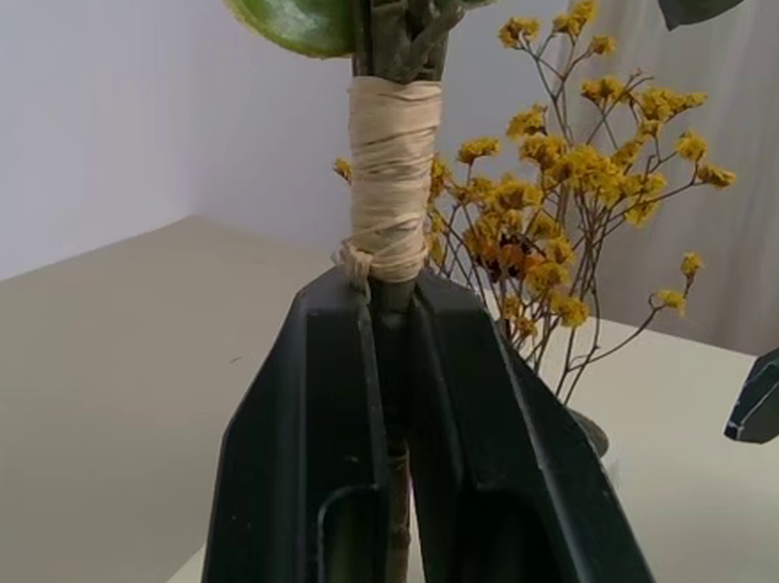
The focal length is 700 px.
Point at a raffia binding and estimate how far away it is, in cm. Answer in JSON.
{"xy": [393, 176], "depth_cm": 8.7}
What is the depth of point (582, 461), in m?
0.065
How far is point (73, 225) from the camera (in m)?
0.780
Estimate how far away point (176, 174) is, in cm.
91.5
